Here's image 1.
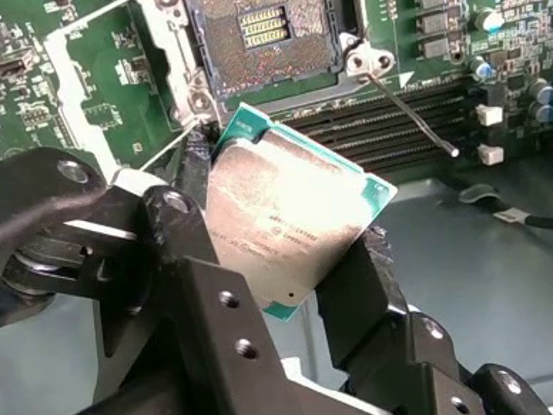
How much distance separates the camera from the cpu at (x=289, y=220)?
~14.3 cm
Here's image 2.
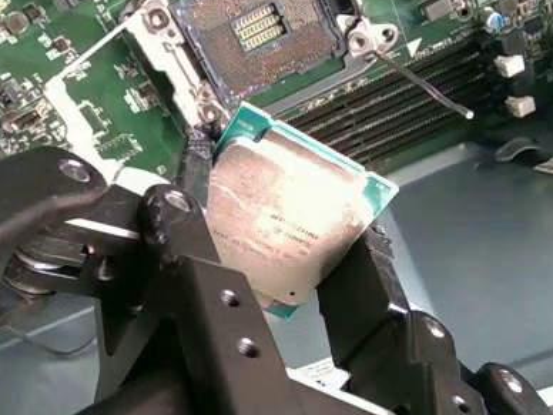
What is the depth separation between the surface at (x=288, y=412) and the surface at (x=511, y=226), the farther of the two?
~15.5 cm
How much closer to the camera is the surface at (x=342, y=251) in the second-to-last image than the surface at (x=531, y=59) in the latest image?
11.1 cm
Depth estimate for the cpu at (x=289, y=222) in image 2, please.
~14.4 cm
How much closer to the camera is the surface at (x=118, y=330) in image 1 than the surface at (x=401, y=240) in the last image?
13.9 cm
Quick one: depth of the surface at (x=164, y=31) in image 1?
~23.3 cm
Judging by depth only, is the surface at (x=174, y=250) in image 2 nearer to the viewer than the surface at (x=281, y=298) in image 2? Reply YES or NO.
YES
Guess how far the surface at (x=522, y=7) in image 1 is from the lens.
~24.8 cm
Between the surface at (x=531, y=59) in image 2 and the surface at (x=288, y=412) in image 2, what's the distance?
~23.4 cm
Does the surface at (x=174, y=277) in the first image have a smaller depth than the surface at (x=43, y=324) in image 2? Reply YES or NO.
YES
